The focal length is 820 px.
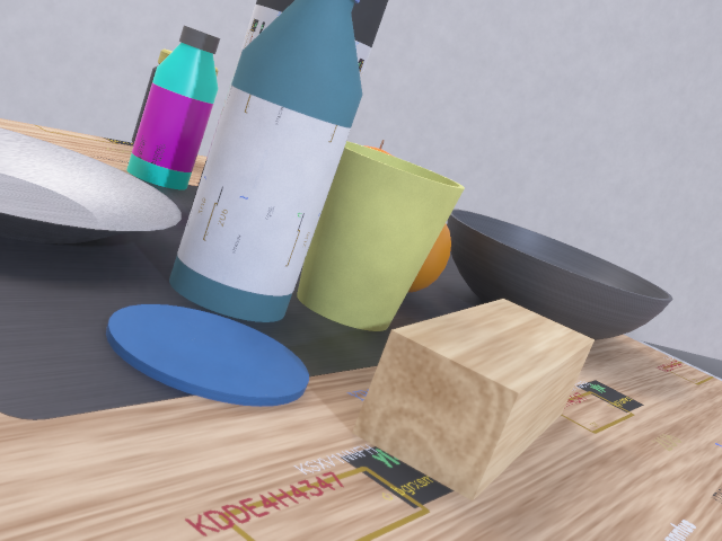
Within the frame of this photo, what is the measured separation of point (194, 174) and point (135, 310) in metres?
0.419

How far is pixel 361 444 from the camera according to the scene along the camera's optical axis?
1.054ft

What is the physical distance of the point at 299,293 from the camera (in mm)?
484

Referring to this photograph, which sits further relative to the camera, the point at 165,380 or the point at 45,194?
the point at 45,194

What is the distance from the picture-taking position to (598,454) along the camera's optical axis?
409mm

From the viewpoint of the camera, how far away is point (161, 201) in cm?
50.3

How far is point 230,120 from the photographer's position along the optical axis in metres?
0.400

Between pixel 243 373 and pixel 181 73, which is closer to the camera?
pixel 243 373

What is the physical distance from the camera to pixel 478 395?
12.00 inches

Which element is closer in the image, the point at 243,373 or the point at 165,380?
the point at 165,380

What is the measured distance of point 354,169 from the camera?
444 millimetres

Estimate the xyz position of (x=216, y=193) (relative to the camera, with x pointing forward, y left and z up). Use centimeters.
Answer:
(40.4, 7.1, 3.8)

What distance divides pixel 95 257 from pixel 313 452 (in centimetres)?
18.8

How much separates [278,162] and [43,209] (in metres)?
0.155

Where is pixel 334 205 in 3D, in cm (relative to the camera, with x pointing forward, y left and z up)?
(45.5, 1.5, 3.6)

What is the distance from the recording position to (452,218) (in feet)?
2.090

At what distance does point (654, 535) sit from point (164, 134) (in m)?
0.466
